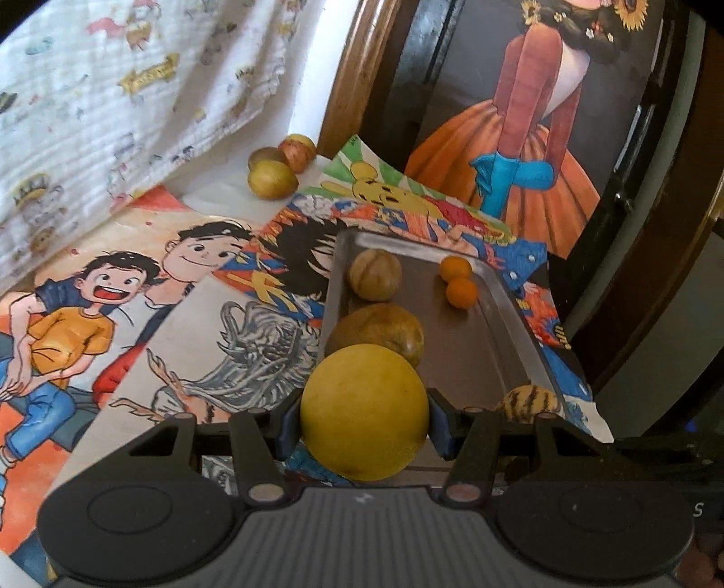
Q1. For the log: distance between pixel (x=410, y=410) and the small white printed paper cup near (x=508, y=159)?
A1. There isn't a small white printed paper cup in this view.

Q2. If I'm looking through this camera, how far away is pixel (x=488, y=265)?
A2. 16.0 in.

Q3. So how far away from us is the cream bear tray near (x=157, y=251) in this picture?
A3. I can't see the cream bear tray here.

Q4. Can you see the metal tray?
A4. Yep.

